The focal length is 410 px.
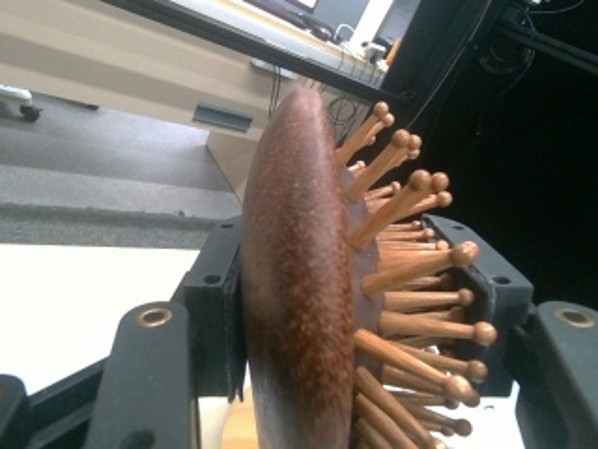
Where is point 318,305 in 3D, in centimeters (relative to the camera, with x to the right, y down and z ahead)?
(0.3, 1.4, 6.9)

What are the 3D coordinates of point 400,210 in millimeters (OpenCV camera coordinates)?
(23, -3, 92)

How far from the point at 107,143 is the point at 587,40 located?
1.675 meters

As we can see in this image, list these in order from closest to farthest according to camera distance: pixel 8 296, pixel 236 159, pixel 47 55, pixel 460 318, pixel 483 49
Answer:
pixel 460 318
pixel 8 296
pixel 47 55
pixel 483 49
pixel 236 159

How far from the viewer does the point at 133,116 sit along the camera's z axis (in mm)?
1935

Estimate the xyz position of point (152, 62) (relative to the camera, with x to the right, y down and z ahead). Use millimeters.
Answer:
(-430, -475, 1178)

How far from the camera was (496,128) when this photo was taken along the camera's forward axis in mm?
1291

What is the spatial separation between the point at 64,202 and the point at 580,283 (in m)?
1.527

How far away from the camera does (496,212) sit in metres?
1.274

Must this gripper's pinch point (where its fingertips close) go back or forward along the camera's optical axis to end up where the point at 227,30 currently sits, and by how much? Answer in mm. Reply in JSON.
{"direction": "forward", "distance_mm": 790}

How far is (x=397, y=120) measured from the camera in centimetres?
130.6

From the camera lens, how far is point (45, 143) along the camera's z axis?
147.5 cm

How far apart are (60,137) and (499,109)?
157.9 centimetres

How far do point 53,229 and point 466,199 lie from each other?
51.02 inches

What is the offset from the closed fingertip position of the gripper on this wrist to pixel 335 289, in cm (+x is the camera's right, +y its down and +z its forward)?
(-0.4, 0.5, -4.3)

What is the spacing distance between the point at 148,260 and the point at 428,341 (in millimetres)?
317

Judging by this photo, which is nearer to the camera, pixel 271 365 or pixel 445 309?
pixel 271 365

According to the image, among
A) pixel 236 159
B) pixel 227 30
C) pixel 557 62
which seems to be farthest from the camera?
pixel 236 159

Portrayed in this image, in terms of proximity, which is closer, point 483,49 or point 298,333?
point 298,333

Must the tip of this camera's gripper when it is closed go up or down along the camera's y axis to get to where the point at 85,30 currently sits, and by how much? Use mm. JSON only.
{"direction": "up", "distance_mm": 518}

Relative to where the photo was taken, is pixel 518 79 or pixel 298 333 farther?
pixel 518 79

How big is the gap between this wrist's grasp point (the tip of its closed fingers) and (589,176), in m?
1.224

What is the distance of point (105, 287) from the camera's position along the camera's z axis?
312 mm

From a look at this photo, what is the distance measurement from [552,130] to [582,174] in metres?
0.157

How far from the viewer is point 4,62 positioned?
1029 mm

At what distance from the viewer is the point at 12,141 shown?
1.401 m

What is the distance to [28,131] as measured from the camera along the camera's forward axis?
4.864 feet
